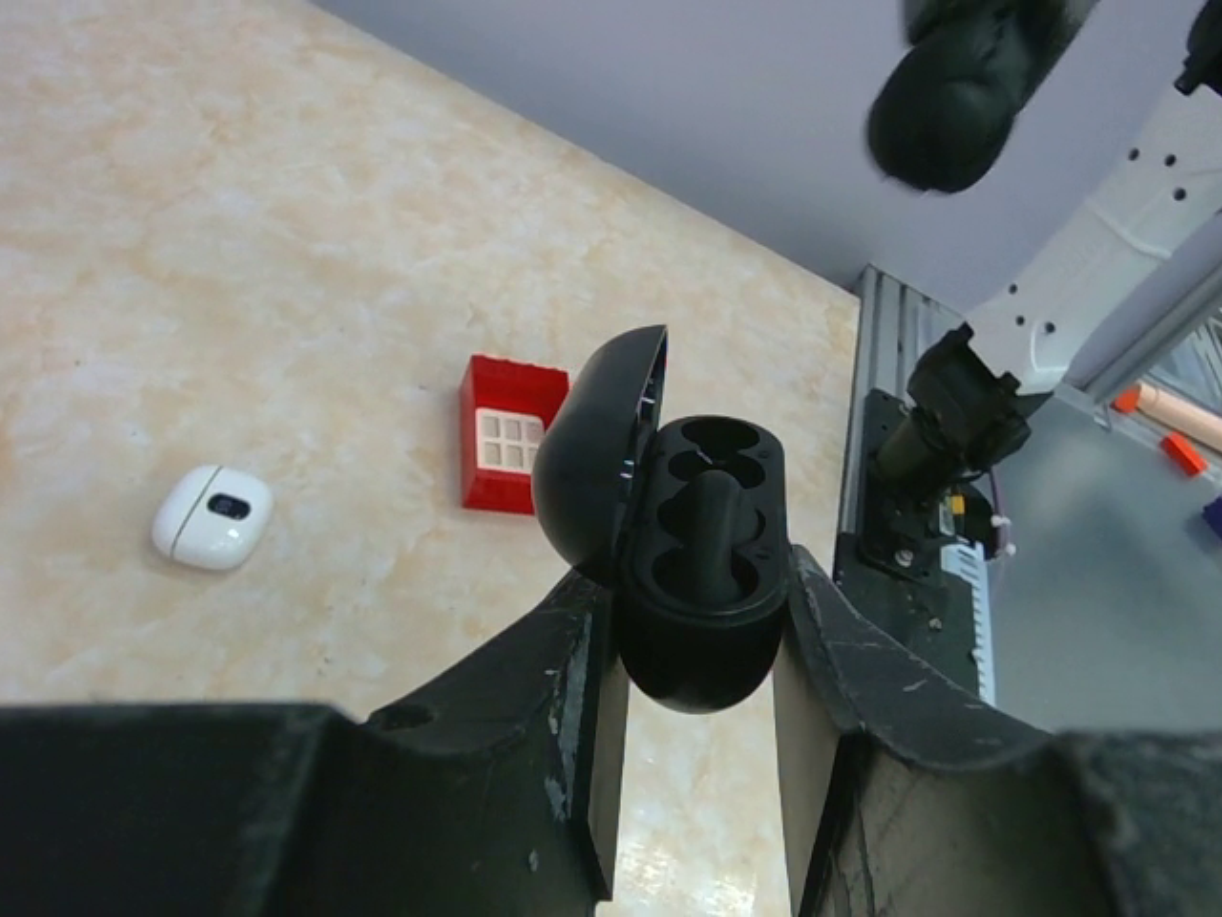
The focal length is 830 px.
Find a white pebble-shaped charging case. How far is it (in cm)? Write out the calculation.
Pixel: (214, 516)
Endpoints: (188, 566), (235, 470)
Span in the image = √((235 − 188)² + (566 − 470)²) = 107 px
Real span ≈ 5.1 cm
Distance = focal length × real span / span in the image = 830 × 5.1 / 107 = 39.6 cm
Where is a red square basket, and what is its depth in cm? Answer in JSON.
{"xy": [506, 430], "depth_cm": 53.5}
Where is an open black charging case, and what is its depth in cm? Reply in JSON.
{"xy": [699, 553], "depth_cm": 11.2}
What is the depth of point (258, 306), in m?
0.51
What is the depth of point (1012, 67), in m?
0.09
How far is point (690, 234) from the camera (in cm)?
78.4
